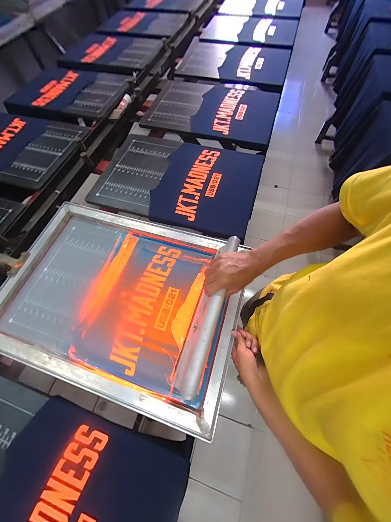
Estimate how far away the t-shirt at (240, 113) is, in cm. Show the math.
Edges: (190, 117), (270, 137)
Physical size ≈ 38.4 cm
Size in pixels = sqrt((270 - 190)^2 + (137 - 117)^2) = 82 px
Focal length ≈ 190 px
Distance from the camera = focal length * physical size / size in pixels = 190 * 38.4 / 82 = 89.0 cm
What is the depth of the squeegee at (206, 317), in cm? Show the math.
Edges: (230, 236), (184, 399)
Physical size ≈ 38.0 cm
Size in pixels = sqrt((230 - 184)^2 + (399 - 236)^2) = 169 px
Distance from the camera = focal length * physical size / size in pixels = 190 * 38.0 / 169 = 42.7 cm
